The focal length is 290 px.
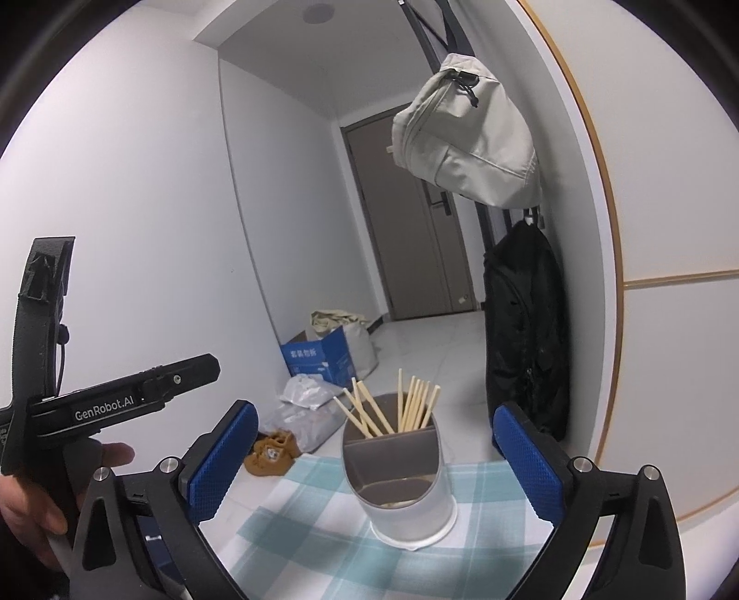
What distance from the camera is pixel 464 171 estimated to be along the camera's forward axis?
1.115 feet

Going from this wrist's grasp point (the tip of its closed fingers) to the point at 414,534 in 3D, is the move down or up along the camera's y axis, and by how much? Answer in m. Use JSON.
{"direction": "down", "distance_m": 0.203}

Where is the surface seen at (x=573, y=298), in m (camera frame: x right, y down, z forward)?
(0.288, -0.032, 0.349)

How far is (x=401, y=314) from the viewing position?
2.754 metres

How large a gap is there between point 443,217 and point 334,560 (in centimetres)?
242.3

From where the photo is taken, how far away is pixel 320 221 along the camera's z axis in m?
2.006

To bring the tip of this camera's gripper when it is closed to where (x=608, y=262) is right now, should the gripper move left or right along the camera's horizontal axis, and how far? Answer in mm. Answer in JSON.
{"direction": "right", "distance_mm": 220}

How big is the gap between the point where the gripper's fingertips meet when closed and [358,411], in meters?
0.203

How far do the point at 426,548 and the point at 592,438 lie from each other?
24.8cm

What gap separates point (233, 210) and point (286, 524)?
142.2cm

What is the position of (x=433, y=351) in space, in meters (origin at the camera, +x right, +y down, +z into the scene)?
(0.364, 0.201, 1.868)

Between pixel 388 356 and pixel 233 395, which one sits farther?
pixel 388 356

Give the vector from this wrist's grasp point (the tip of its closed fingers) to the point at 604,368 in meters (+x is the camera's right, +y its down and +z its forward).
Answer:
(0.245, 0.016, 0.108)

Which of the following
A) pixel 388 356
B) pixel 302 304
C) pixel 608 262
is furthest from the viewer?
pixel 388 356

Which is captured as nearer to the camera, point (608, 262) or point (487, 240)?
point (608, 262)

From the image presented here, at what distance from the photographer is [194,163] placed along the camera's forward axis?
101.0cm

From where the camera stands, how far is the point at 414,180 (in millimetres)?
2253

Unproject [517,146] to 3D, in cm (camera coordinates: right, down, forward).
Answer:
(17.5, -22.0, 27.8)

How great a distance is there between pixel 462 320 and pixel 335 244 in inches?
47.34

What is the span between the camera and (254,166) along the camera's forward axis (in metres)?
1.399

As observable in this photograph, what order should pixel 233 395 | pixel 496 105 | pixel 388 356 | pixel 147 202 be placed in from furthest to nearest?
1. pixel 388 356
2. pixel 233 395
3. pixel 147 202
4. pixel 496 105

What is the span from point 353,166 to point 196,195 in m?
1.701

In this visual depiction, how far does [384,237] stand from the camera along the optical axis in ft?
8.371

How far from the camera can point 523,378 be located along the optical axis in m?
0.411

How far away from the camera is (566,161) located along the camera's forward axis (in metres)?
0.228

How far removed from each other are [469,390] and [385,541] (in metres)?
1.110

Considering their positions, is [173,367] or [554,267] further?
[554,267]
